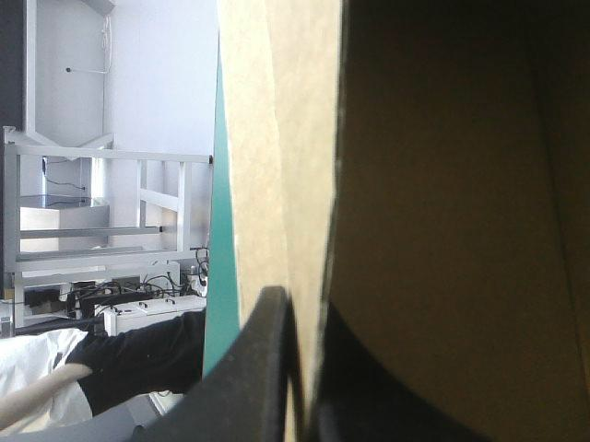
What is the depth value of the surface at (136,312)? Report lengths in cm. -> 210.7cm.
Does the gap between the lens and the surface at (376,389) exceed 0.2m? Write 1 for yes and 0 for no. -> 0
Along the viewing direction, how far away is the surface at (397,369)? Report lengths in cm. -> 16.3cm.
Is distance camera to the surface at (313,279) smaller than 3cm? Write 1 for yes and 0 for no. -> 0
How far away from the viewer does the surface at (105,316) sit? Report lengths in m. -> 2.058m.
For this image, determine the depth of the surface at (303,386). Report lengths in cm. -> 8.7cm.
